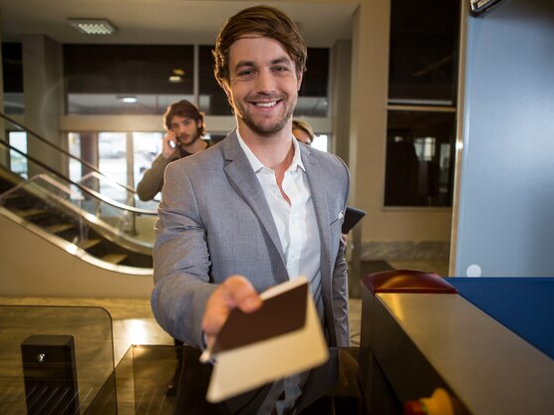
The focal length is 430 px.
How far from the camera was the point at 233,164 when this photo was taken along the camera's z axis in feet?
4.19

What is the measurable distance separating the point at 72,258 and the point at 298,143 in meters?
4.26

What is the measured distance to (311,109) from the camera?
8653 millimetres

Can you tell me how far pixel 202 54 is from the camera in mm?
8601

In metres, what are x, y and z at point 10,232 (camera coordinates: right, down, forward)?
(-3.00, 0.28, 4.85)

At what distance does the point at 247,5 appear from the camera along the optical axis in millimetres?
6440

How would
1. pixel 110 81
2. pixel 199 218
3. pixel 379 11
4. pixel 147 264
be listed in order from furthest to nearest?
1. pixel 110 81
2. pixel 379 11
3. pixel 147 264
4. pixel 199 218

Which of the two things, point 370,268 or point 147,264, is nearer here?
point 147,264

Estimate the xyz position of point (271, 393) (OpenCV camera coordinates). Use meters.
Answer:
(-0.01, 0.46, 1.05)

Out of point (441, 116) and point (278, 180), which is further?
point (441, 116)

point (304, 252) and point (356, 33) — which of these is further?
point (356, 33)

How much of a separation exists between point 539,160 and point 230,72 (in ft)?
5.16

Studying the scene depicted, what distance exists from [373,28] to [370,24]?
0.07m

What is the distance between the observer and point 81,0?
6.40 metres

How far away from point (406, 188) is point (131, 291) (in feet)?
15.2

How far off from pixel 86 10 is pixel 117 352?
5.68 m

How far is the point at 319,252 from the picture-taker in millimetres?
1342

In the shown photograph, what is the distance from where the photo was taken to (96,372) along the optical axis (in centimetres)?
157

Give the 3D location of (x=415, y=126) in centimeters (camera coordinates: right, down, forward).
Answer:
(227, -132, 704)

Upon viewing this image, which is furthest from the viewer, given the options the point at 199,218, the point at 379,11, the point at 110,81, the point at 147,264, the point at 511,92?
the point at 110,81

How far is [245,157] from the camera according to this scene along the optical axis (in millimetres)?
1289

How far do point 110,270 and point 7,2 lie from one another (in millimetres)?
4745

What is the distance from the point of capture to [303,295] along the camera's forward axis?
60 centimetres
